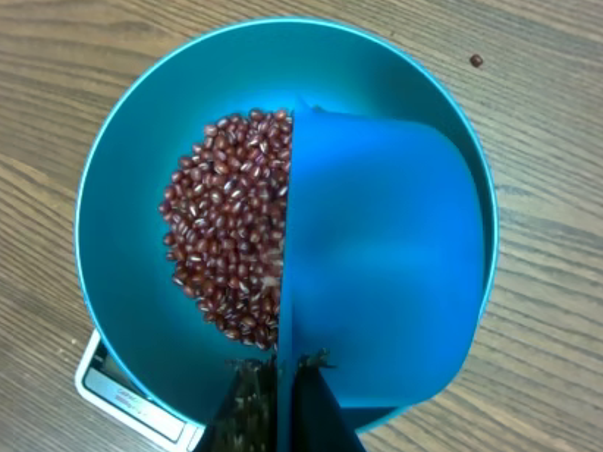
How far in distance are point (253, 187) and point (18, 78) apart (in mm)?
199

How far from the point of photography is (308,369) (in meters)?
0.086

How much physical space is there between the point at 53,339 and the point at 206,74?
0.660ft

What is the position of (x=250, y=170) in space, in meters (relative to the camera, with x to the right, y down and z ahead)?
(-0.025, -0.027, 0.234)

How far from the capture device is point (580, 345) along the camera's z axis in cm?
26.7

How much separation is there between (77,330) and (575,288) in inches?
11.70

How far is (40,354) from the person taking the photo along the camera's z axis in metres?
0.299

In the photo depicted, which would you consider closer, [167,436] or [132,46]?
[167,436]

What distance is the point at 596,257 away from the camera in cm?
26.8

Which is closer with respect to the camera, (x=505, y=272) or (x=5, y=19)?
(x=505, y=272)

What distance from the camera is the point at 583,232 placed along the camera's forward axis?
0.270 m

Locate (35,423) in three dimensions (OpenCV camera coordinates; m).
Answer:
(-0.167, 0.124, 0.298)

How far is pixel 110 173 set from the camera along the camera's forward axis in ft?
0.666

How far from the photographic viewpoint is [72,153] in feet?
0.993

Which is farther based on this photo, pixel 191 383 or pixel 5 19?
pixel 5 19

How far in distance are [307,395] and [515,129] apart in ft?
0.814

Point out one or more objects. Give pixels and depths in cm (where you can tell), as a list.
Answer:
- scoop (383, 256)
- bowl (119, 200): 21.1 cm
- beans (222, 228): 23.1 cm

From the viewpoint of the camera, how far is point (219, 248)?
0.753ft
